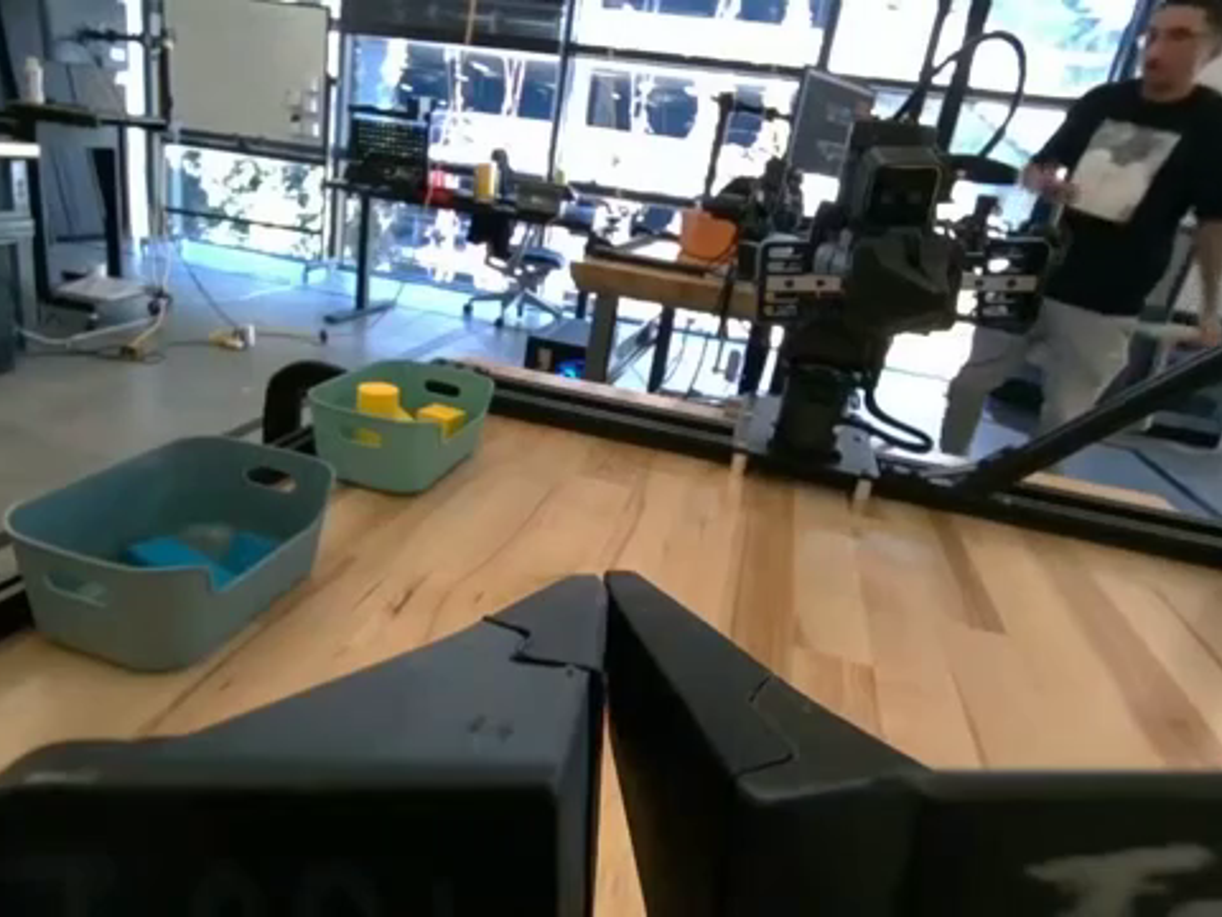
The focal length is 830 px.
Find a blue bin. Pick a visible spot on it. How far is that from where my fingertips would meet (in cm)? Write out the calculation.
Where the fingertips would meet: at (599, 612), depth ≈ 11.0 cm
Blue bin: at (138, 615), depth ≈ 35.3 cm
Ahead = object depth - fingertip depth = 35.3 - 11.0 = 24.3 cm
Right of the fingertips ≈ -17.5 cm
Down from the fingertips ≈ 4.4 cm
Distance = √(ahead² + right² + down²) = √(24.3² + (-17.5)² + 4.4²) = 30.3 cm
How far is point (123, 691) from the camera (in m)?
0.358
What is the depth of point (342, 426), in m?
0.578
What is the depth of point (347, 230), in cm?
482.9
